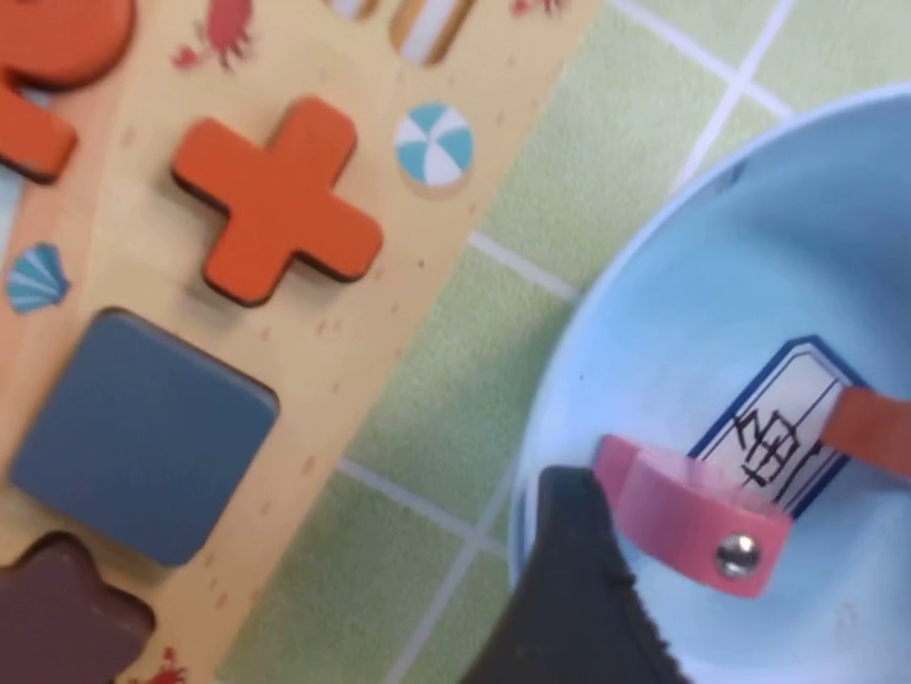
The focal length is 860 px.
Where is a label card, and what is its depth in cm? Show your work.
Location: (776, 432)
Opposite edges: (746, 389), (838, 470)
Apparent span = sqrt((838 - 746)^2 + (470 - 389)^2) = 123 px
Physical span ≈ 2.6 cm
Distance from the camera = focal length * physical span / apparent span = 860 * 2.6 / 123 = 18.2 cm
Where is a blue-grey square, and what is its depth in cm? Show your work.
Location: (141, 435)
Opposite edges: (95, 529), (194, 348)
Apparent span = sqrt((194 - 95)^2 + (529 - 348)^2) = 206 px
Physical span ≈ 3.6 cm
Distance from the camera = focal length * physical span / apparent span = 860 * 3.6 / 206 = 15.0 cm
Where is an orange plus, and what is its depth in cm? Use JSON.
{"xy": [276, 197], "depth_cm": 15.5}
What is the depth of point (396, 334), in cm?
16.7
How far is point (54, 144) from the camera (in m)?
0.151
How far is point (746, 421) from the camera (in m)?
0.170
